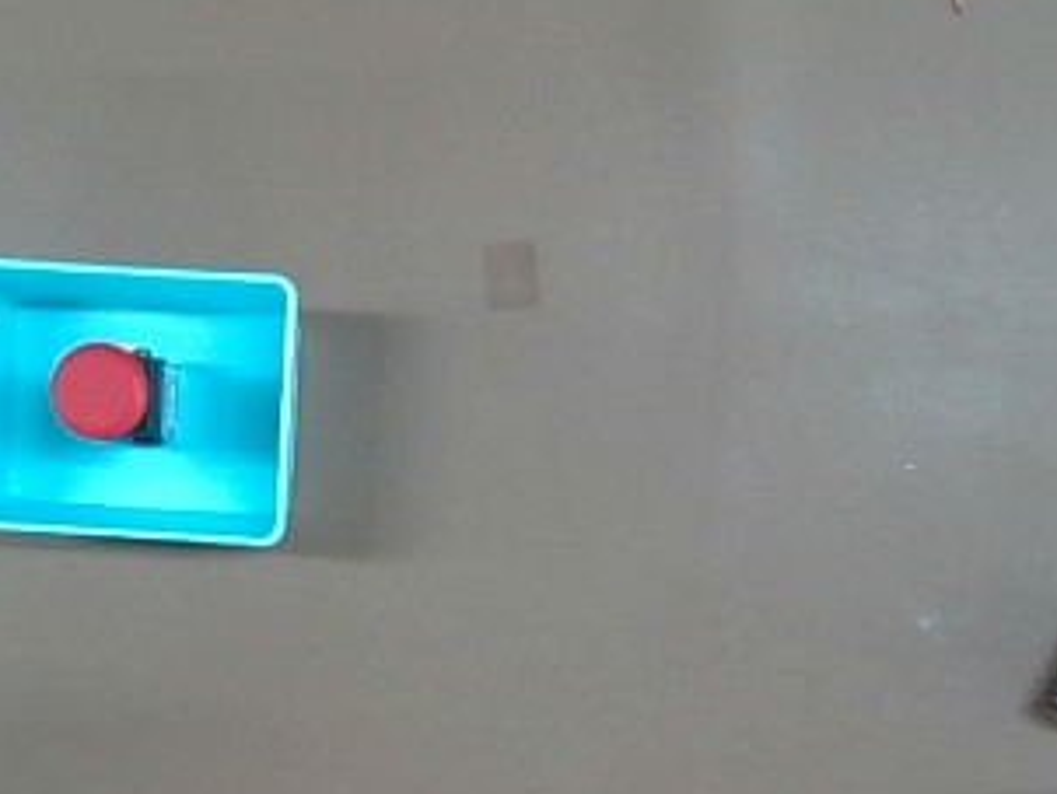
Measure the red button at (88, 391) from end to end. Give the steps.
Real size ~ 4.0 cm
Opposite edges: (50, 391), (152, 391)
Size in pixels = 152 - 50 = 102 px
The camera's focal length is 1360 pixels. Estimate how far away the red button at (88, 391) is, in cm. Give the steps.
Depth = focal length * real size / size in pixels = 1360 * 4.0 / 102 = 53.3 cm
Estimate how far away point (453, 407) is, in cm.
60.9
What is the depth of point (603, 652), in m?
0.618
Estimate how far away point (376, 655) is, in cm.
61.9
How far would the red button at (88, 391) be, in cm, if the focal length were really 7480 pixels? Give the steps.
Depth = focal length * real size / size in pixels = 7480 * 4.0 / 102 = 293.3 cm
